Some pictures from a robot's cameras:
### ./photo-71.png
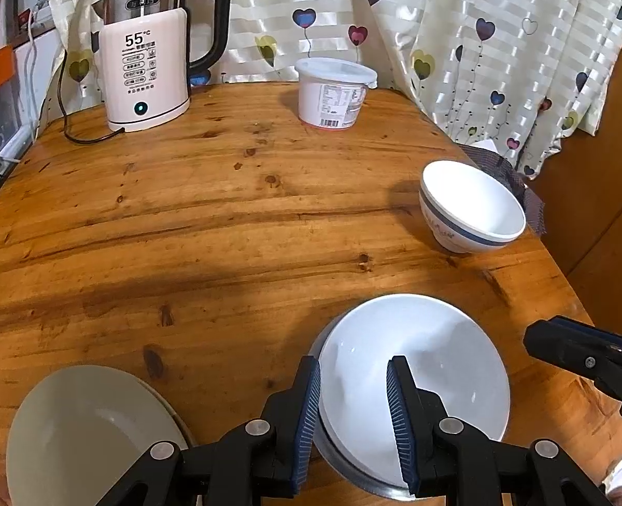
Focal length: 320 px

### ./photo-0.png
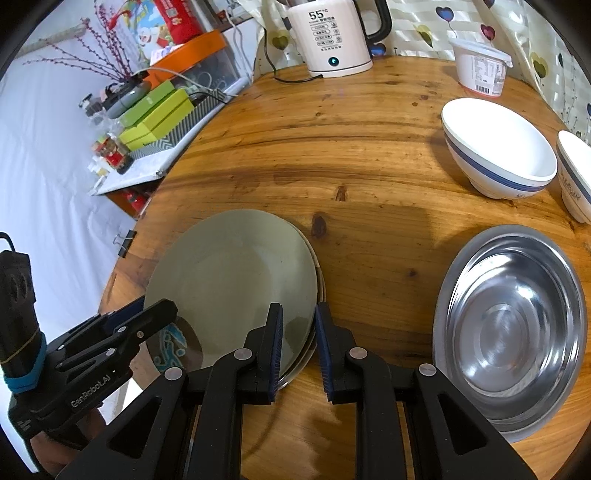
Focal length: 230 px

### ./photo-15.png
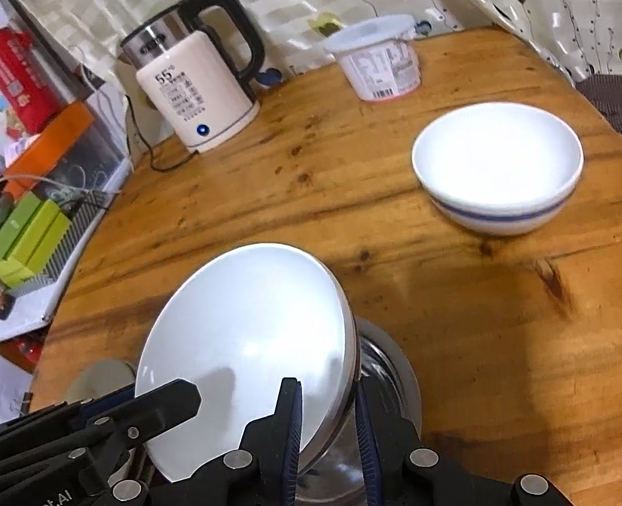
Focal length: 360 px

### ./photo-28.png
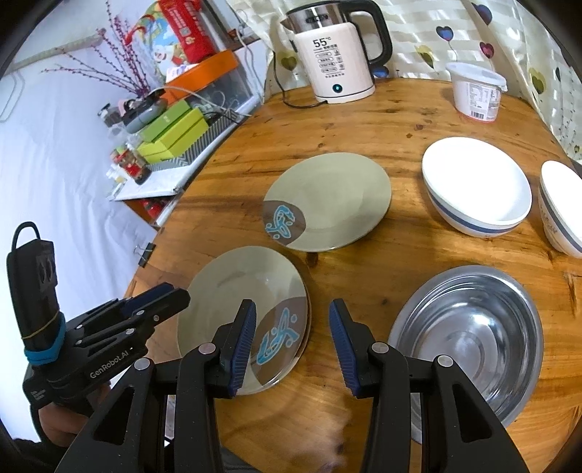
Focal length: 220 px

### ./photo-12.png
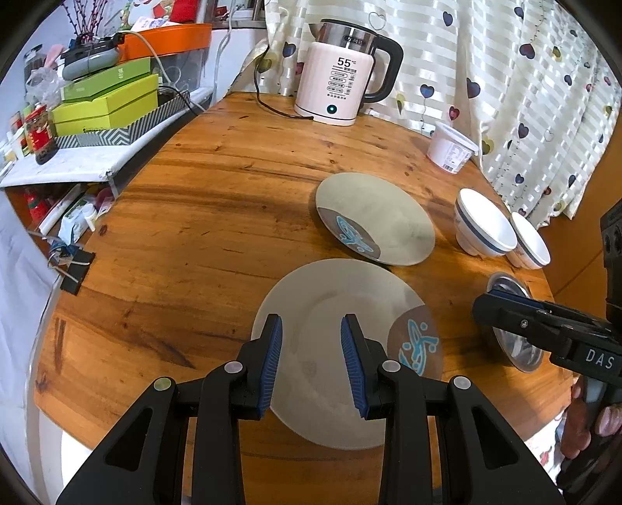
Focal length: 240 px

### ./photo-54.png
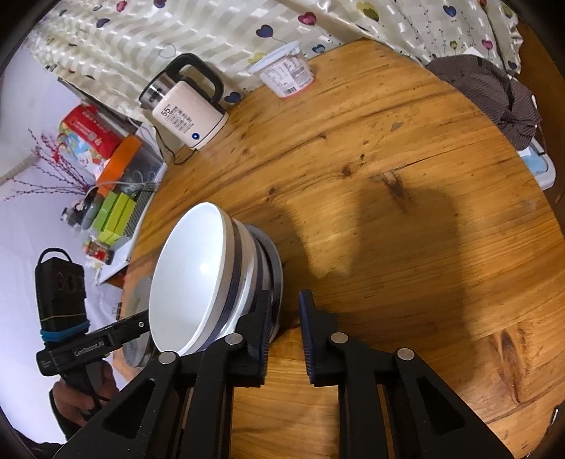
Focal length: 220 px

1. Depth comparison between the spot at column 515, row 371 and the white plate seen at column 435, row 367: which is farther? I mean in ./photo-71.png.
spot at column 515, row 371
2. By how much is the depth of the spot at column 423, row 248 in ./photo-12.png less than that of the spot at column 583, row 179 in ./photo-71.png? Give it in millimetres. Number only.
454
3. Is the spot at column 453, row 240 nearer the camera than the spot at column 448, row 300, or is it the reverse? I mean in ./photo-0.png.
spot at column 448, row 300
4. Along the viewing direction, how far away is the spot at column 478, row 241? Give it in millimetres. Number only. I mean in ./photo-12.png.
241
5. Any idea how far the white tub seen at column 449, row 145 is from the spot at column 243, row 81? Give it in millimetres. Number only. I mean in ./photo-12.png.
540
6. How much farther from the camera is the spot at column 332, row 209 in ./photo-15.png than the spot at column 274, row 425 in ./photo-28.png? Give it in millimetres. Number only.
174
